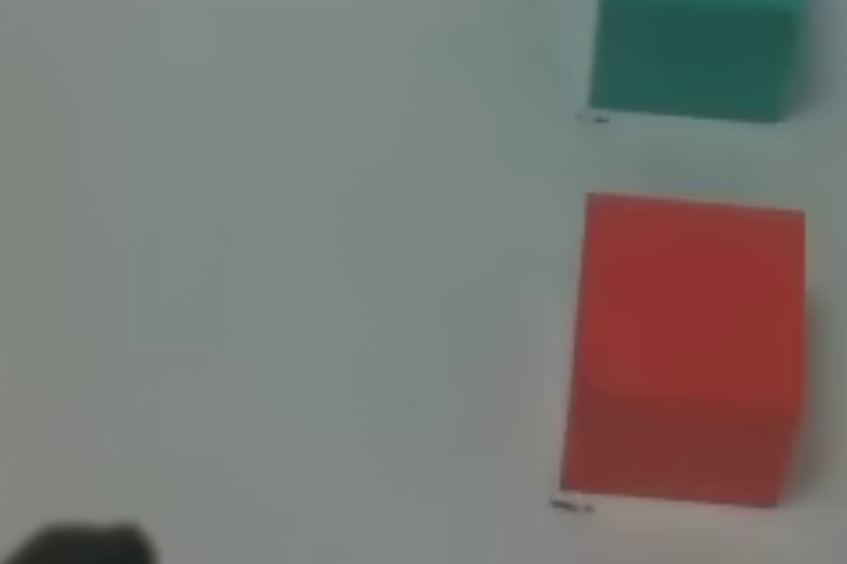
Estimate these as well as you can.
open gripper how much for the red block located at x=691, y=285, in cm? 3.9 cm
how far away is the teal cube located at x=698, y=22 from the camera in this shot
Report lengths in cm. 41.7 cm
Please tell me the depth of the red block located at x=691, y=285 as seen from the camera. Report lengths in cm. 37.2 cm
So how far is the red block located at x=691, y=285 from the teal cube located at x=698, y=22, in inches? 2.6 in
